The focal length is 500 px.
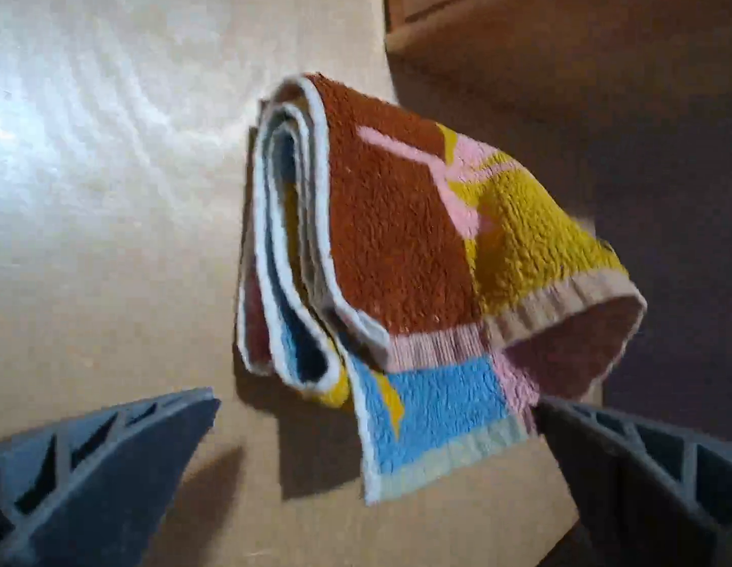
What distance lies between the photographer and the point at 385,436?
210 mm

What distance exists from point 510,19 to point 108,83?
0.682 ft

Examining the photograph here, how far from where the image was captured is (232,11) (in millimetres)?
213

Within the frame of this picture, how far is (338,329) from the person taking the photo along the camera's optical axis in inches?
8.03

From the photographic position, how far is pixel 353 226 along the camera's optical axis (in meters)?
0.203

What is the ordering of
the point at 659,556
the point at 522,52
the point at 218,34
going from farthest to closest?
the point at 522,52 → the point at 218,34 → the point at 659,556

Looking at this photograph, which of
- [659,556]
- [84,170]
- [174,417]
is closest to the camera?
[659,556]

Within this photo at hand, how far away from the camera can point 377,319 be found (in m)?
0.209

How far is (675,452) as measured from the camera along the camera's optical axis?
75 millimetres

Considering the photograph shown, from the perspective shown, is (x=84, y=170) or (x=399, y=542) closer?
(x=84, y=170)

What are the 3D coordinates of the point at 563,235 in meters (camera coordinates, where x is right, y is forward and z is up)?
(0.096, 0.232, 0.023)

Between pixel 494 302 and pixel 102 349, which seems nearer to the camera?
pixel 102 349

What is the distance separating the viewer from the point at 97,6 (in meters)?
0.171

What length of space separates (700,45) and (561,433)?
0.335 m

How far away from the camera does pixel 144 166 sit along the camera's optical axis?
188mm

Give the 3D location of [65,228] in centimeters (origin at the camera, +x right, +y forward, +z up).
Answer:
(-10.7, 16.9, 1.9)

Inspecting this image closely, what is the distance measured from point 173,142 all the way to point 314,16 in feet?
0.365

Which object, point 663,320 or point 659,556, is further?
point 663,320

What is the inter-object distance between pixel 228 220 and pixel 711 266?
898mm

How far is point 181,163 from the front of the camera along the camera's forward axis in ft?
0.654

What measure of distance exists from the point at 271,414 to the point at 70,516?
0.558 ft

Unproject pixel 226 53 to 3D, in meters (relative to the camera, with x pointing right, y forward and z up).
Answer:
(-0.063, 0.212, 0.103)

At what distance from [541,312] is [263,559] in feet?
0.577
